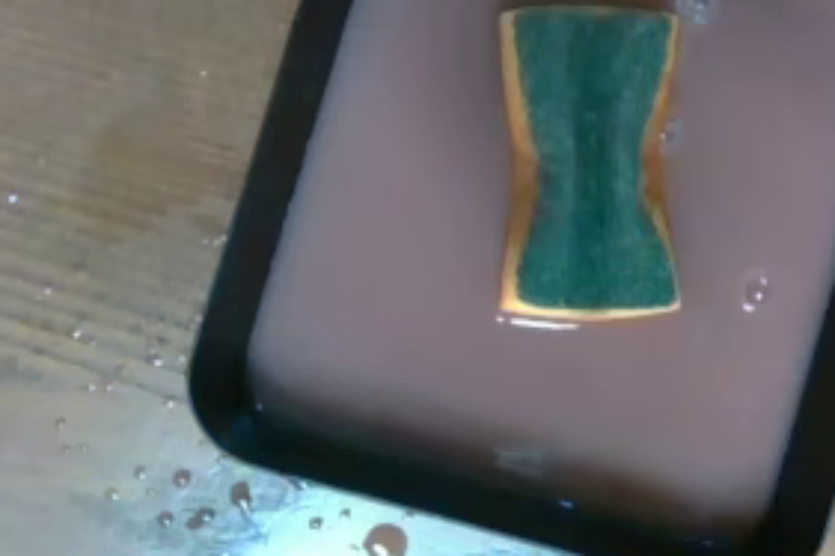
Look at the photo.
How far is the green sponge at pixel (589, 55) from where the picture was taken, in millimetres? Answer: 284 mm
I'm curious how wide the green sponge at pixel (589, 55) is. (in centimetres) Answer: 4.4 cm
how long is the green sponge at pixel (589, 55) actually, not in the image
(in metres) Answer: 0.091 m
